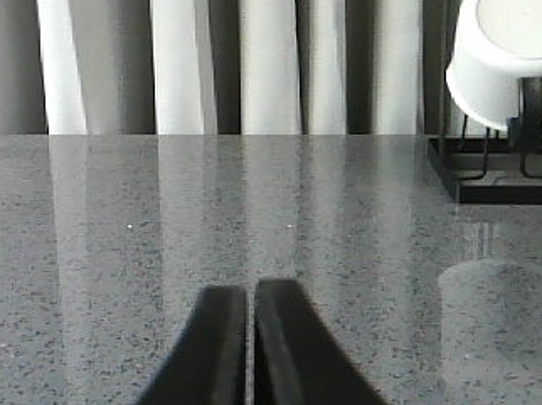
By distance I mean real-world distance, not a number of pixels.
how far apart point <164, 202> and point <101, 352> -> Between point <164, 202> and point <101, 352>, the distance is 21.5 centimetres.
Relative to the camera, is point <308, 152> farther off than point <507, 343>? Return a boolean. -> true
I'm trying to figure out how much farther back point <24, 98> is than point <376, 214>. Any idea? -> The range offset of point <24, 98> beyond point <376, 214> is 23.0 centimetres.
